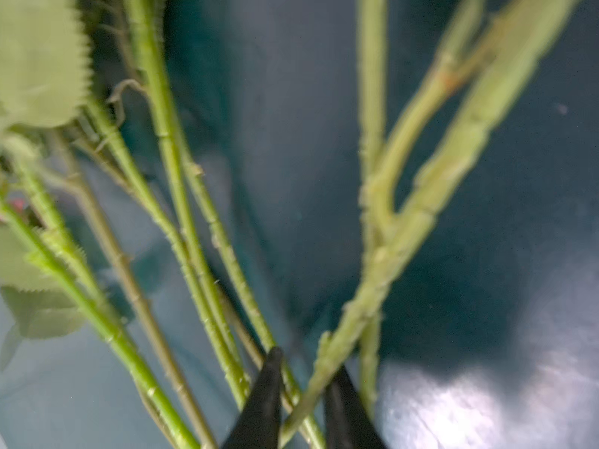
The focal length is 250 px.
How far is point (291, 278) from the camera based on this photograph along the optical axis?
0.348 feet

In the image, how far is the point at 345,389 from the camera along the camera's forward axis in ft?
0.23

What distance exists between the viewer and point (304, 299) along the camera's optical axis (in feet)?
0.34

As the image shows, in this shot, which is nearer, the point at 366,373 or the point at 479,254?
the point at 479,254

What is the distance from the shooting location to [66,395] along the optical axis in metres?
0.29

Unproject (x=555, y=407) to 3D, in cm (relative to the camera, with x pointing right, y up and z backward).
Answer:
(7.1, -4.8, -7.1)

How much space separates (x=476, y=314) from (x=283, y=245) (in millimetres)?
69

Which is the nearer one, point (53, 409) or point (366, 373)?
point (366, 373)

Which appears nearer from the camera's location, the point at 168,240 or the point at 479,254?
the point at 479,254

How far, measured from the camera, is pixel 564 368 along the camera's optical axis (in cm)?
6.8

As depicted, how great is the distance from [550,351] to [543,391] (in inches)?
0.47

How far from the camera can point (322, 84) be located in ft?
0.28

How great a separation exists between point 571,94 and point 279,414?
0.342 ft

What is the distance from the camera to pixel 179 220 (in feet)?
0.44

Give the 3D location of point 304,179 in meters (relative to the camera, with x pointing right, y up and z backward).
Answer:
(0.002, 0.016, -0.094)

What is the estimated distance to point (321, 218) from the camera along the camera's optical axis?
0.09 meters

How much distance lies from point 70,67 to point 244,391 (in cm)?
13.6
